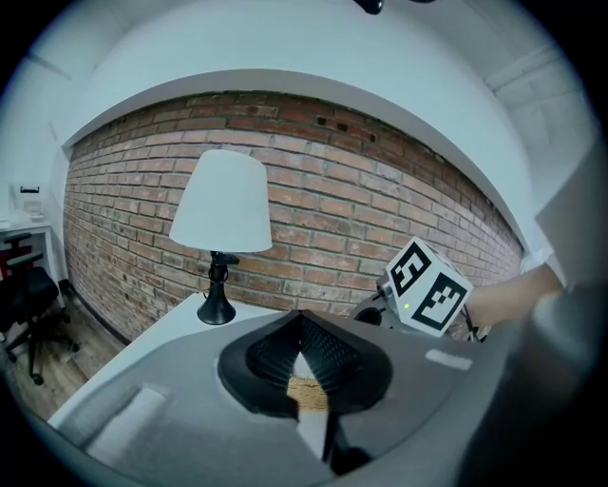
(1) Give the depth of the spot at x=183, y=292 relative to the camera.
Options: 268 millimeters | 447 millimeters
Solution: 447 millimeters
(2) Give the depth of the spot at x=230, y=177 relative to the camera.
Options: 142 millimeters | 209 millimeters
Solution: 209 millimeters
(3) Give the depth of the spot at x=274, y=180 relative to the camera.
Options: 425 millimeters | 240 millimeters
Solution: 425 millimeters
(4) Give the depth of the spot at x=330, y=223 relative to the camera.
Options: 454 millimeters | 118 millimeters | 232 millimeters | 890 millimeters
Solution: 454 millimeters
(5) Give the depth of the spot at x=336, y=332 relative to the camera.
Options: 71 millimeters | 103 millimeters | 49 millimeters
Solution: 71 millimeters
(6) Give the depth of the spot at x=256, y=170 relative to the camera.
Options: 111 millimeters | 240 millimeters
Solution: 240 millimeters
